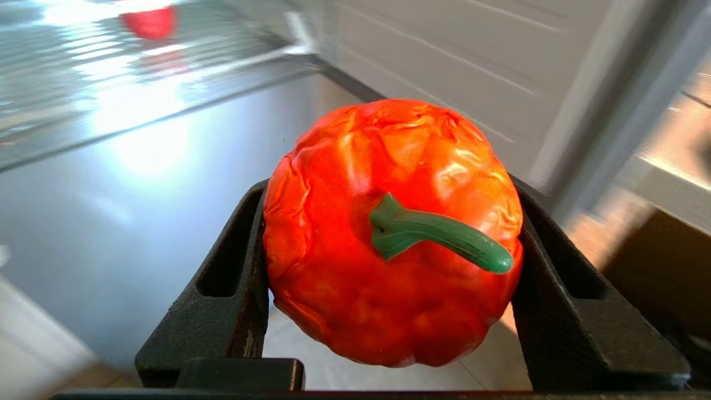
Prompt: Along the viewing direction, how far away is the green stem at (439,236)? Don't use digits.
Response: Seventy-three millimetres

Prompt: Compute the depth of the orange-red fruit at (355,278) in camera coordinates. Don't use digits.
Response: Eighty-one millimetres

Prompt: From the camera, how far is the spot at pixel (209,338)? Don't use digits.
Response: Sixty-six millimetres

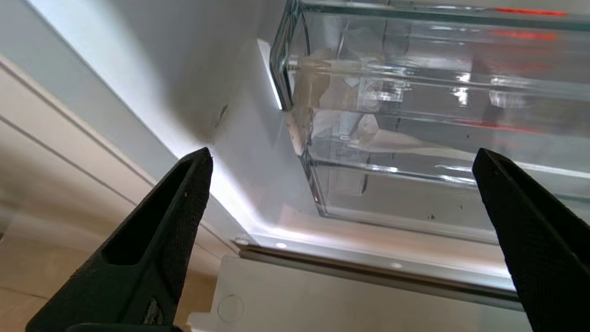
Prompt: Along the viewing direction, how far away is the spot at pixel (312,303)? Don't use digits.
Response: Two hundred eighty millimetres

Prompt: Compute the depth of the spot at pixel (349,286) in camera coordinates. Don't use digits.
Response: Two hundred eighty-three millimetres

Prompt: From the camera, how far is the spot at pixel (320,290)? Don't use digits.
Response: Two hundred eighty-three millimetres

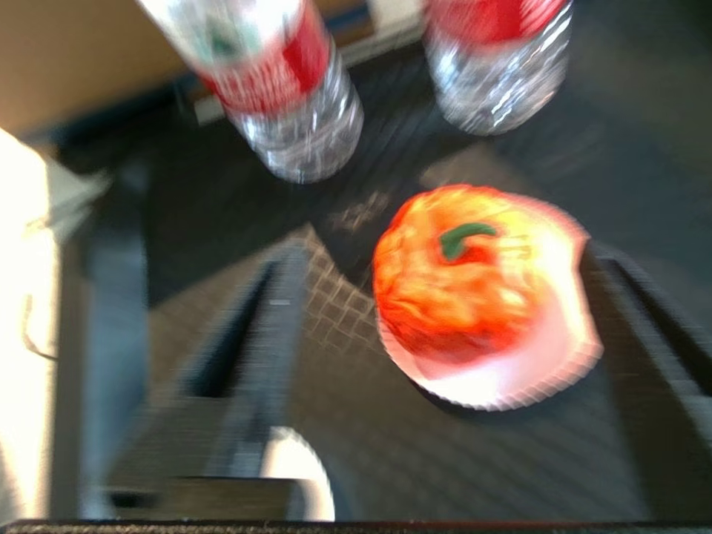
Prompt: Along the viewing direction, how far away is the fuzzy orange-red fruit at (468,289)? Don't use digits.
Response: One hundred seventy-four millimetres

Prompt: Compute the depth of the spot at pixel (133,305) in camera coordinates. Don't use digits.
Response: Two hundred ninety-nine millimetres

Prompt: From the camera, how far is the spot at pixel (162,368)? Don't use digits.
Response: Two hundred eighty-two millimetres

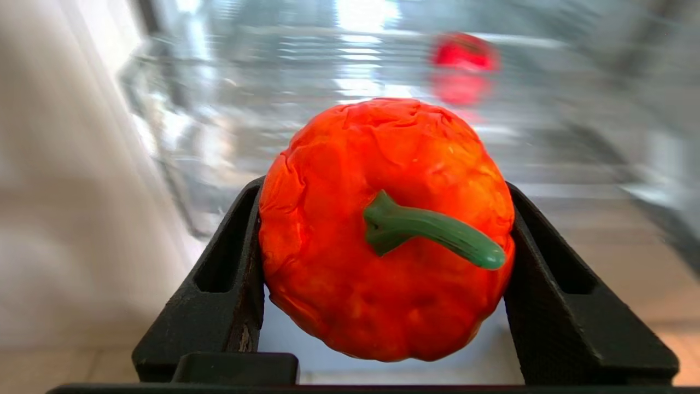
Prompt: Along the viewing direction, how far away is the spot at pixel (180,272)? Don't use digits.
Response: Seven hundred seven millimetres

